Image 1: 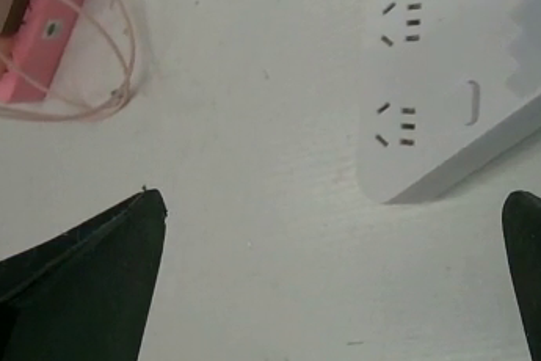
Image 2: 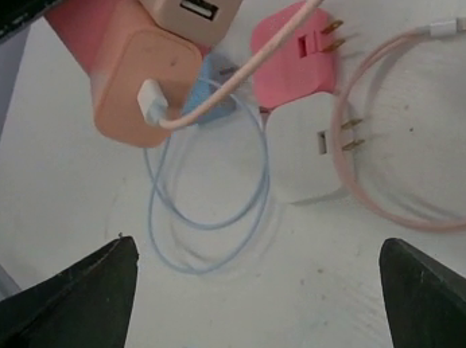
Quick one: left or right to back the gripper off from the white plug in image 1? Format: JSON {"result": "left"}
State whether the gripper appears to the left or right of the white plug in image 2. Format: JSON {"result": "left"}
